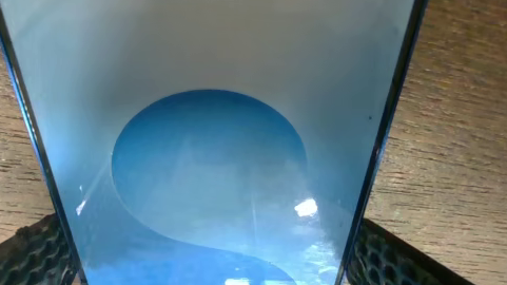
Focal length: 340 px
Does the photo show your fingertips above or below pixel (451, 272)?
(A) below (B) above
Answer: (B) above
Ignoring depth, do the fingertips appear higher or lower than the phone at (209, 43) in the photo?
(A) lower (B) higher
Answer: (A) lower
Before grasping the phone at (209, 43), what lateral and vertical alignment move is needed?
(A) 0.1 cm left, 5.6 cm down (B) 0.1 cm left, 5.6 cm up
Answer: (B) 0.1 cm left, 5.6 cm up
